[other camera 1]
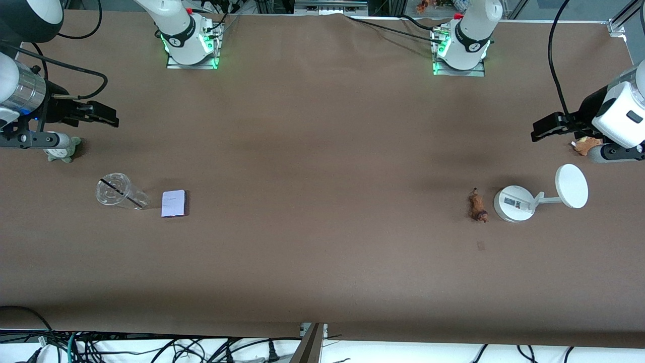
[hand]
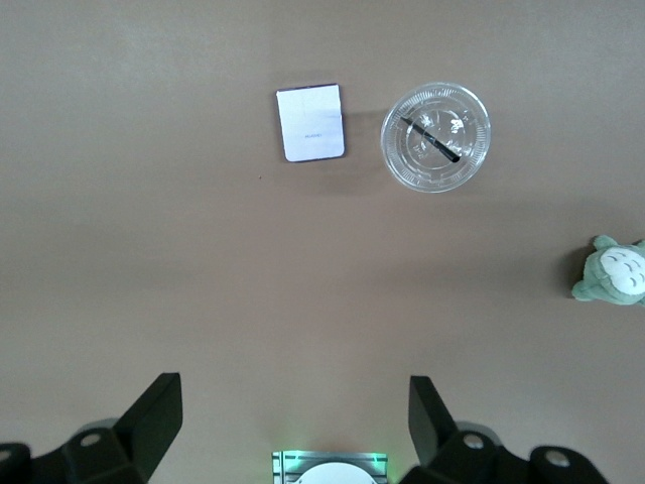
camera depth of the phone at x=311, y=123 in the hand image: 474 millimeters
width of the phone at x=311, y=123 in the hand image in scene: 75 millimeters
